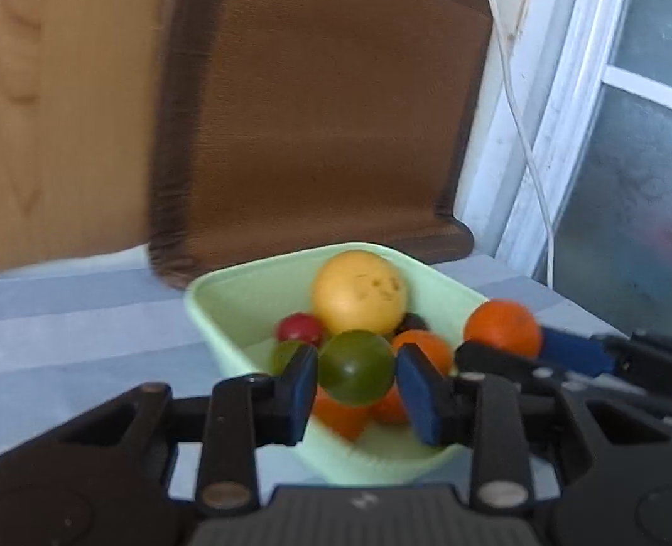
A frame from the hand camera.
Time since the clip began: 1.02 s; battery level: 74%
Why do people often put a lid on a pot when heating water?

A lid keeps the heat in, so the water boils faster.

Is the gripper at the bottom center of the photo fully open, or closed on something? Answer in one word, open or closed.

Closed

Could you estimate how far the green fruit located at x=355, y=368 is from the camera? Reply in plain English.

In this image, the depth of the green fruit located at x=355, y=368 is roughly 0.161 m.

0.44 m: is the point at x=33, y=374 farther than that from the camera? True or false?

false

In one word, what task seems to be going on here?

Grasping

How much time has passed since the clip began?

1.02 seconds

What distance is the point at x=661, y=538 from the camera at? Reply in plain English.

Along the camera's viewing axis, the point at x=661, y=538 is 0.043 m out.

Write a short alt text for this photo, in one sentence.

A robot gripper holds a round green fruit in front of a pale green bowl of colorful fruit.

